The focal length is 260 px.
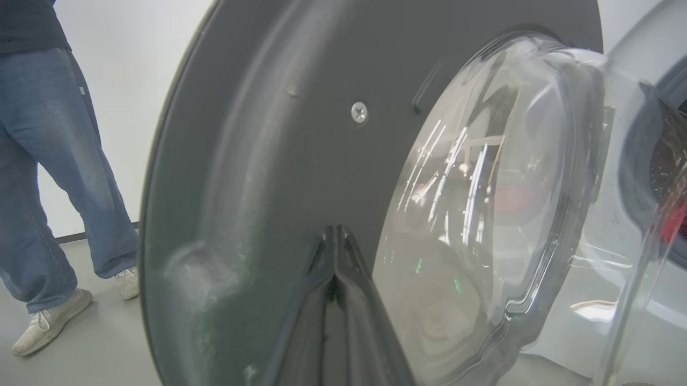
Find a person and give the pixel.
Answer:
[31, 133]

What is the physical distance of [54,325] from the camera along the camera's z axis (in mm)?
710
